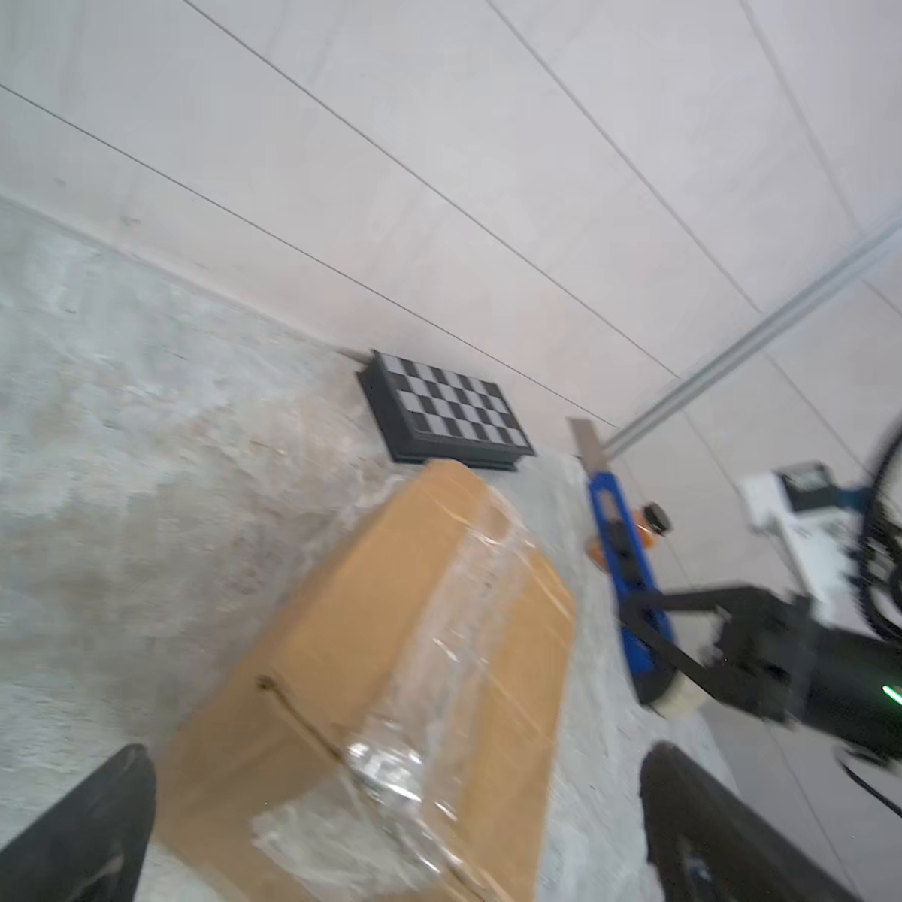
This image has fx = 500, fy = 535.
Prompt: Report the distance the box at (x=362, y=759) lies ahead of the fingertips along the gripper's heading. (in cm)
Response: Roughly 5.0 centimeters.

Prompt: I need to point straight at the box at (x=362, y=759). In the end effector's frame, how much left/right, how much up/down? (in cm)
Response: Left by 1.0 centimeters; down by 6.5 centimeters.

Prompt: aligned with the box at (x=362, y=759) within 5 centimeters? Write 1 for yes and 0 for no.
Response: 0

